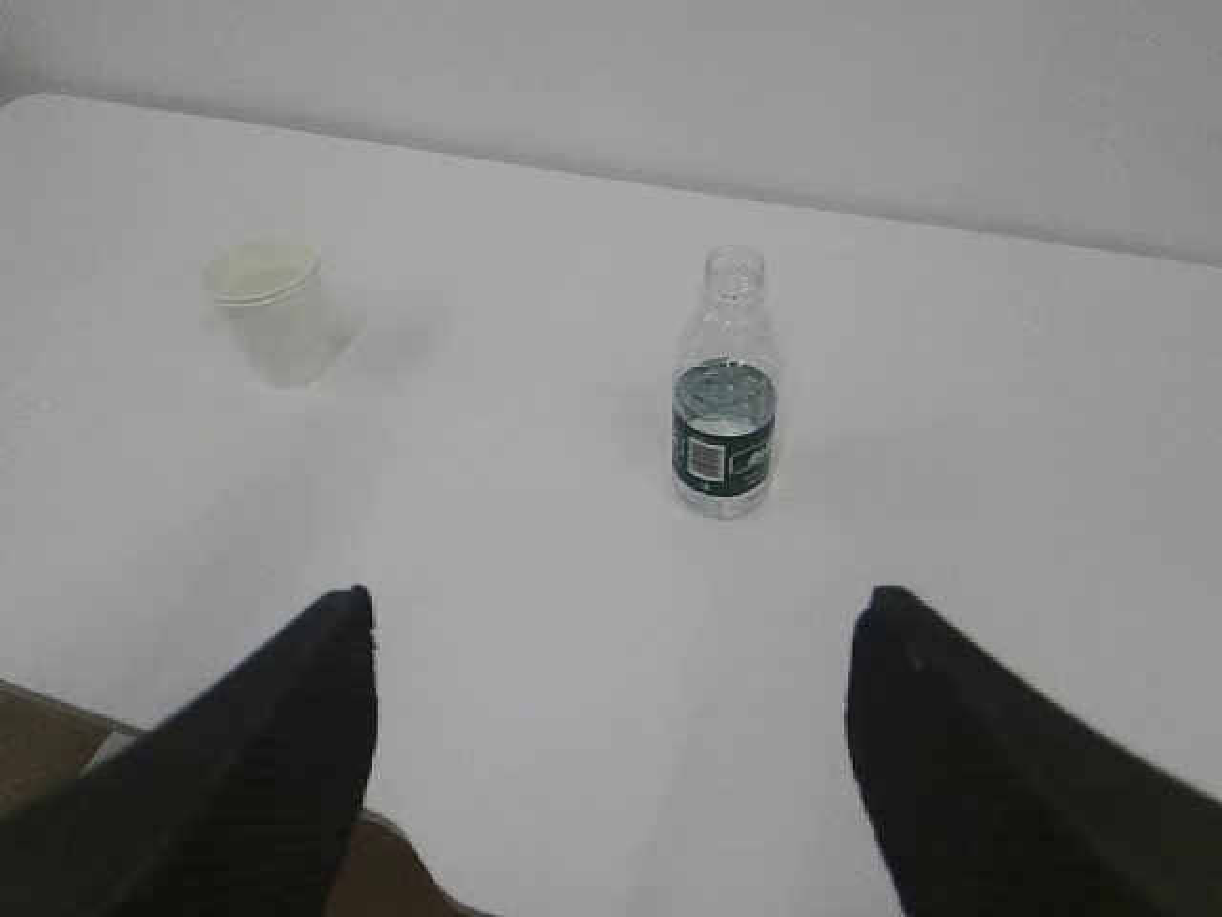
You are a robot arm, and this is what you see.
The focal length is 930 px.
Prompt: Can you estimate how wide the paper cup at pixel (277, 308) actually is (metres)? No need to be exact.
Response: 0.07 metres

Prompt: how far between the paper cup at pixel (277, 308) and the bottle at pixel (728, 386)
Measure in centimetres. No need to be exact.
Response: 31 centimetres

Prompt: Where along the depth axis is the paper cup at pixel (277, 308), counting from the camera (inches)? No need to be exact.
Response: 24 inches

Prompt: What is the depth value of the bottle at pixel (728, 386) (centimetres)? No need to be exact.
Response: 50 centimetres

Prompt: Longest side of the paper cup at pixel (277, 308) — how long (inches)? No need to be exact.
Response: 4 inches

